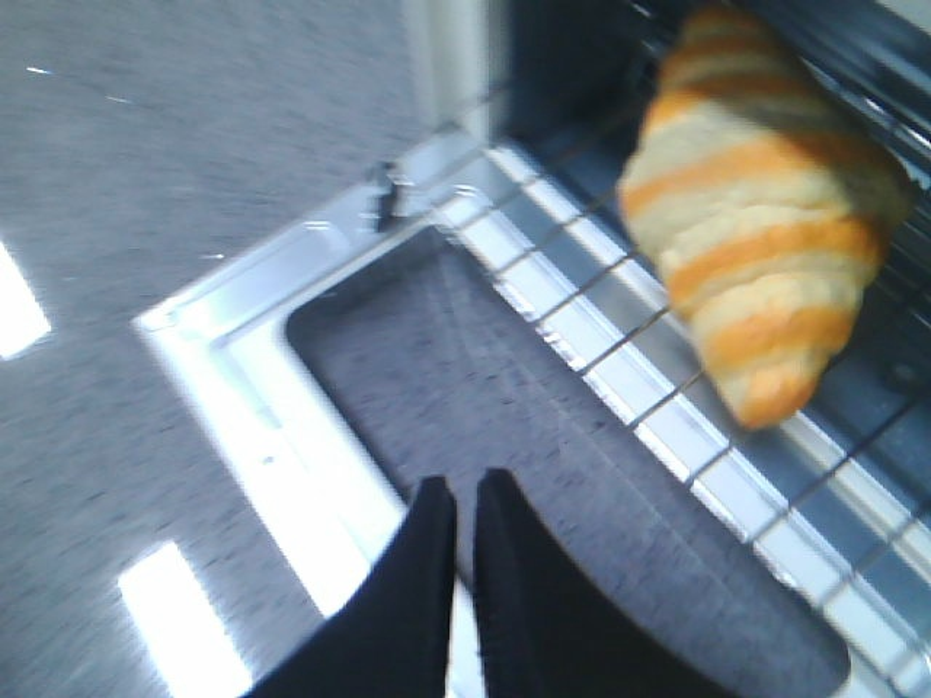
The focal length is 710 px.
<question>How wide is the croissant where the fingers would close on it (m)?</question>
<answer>0.091</answer>
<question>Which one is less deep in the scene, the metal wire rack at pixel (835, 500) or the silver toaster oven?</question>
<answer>metal wire rack</answer>
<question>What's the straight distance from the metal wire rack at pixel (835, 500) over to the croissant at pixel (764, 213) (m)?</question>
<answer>0.112</answer>
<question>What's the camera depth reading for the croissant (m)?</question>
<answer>0.202</answer>
